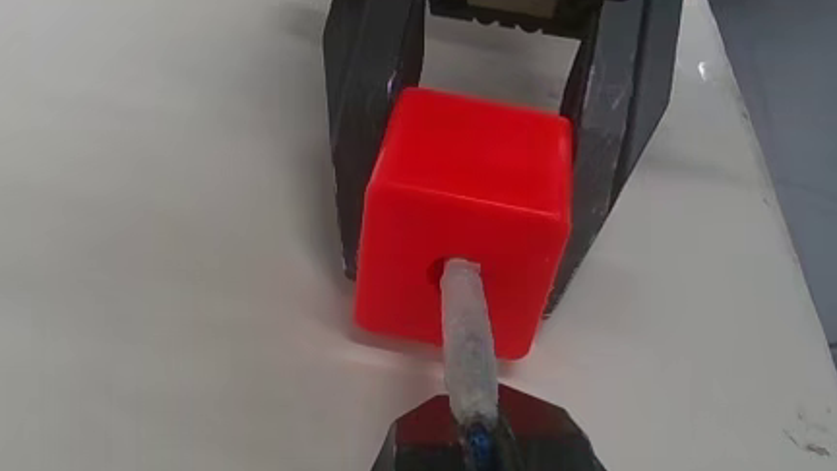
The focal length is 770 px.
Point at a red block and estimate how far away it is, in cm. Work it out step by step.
Location: (465, 231)
Edge pixels: (365, 204), (566, 243)
Span in the image = √((566 − 365)² + (243 − 204)²) = 205 px
Actual span ≈ 2.9 cm
Distance from the camera = focal length × actual span ÷ span in the image = 770 × 2.9 ÷ 205 = 10.9 cm
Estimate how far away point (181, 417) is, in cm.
11.3
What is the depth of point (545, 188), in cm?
11.1
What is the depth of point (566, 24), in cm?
15.1
